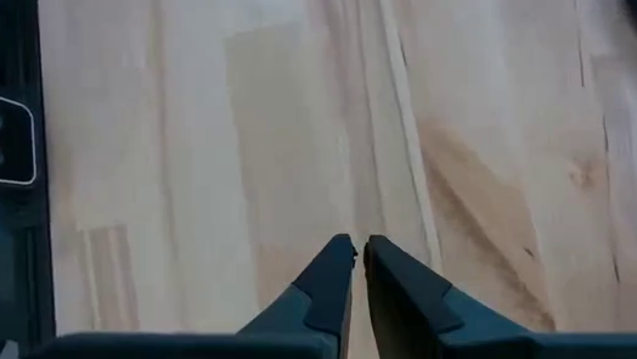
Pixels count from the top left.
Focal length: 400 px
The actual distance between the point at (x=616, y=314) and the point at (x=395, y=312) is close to 0.17 m.
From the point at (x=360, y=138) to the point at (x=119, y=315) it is 0.16 m.
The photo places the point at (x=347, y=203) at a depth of 0.20 m.
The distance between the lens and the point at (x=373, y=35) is 0.21 m.
